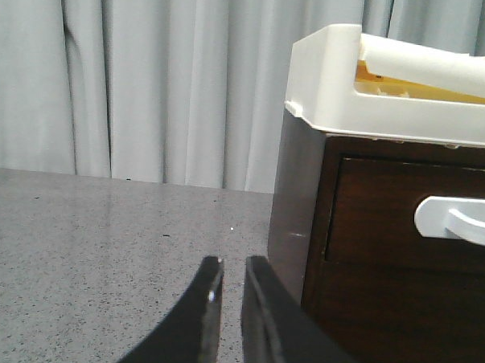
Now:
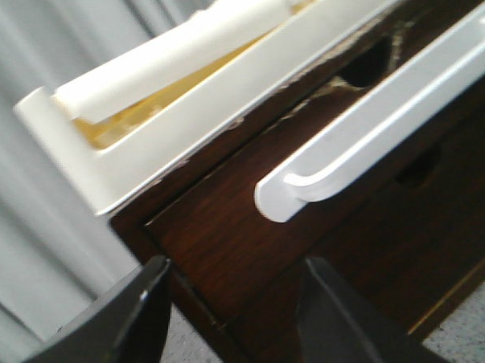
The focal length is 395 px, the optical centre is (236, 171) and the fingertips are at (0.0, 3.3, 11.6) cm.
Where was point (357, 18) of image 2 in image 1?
out of view
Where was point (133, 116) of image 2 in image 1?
[388, 86]
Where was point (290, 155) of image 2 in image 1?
[467, 197]
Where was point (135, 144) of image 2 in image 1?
[379, 105]
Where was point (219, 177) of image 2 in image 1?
[411, 169]
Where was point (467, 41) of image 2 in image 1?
out of view
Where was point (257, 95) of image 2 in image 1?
[478, 141]
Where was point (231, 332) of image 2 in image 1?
[324, 269]
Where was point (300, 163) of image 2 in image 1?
[467, 207]
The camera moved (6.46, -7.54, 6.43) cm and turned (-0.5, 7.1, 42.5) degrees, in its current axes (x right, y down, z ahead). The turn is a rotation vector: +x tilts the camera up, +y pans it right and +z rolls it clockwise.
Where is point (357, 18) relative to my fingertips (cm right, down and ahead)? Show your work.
In image 1: out of view, so can't triangulate
Estimated depth ≈ 23.5 cm
Right of the camera = (x - centre x) * depth / focal length = (357 - 236) * 23.5 / 395 = 7.2 cm
Down from the camera = (y - centre y) * depth / focal length = (18 - 171) * 23.5 / 395 = -9.1 cm
From the fingertips = (right, down, depth) - fingertips = (7.2, -9.1, 23.5) - (0.0, 3.3, 11.6) = (7.2, -12.4, 11.9) cm
Between the fingers? no
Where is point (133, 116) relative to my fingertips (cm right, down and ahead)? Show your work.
In image 1: (388, 86)
Lens distortion: small
Without the rotation = (388, 86) rotated by (0.5, -7.1, -42.5) degrees = (244, 23)
Disparity in x = 244 - 133 = 111 px
Pixels from centre = 244 - 236 = 8 px
Depth = (focal length * move right - pixels from centre * move ahead) / disparity = (395 * 6.46 - 8 * 6.43) / 111 = (2551.7 - 51.44) / 111 = 2500.26 / 111 = 22.5 cm
Right of the camera = (x - centre x) * depth / focal length = (133 - 236) * 22.5 / 395 = -5.9 cm
Down from the camera = (y - centre y) * depth / focal length = (116 - 171) * 22.5 / 395 = -3.1 cm
From the fingertips = (right, down, depth) - fingertips = (-5.9, -3.1, 22.5) - (0.0, 3.3, 11.6) = (-5.9, -6.4, 10.9) cm
Between the fingers? no
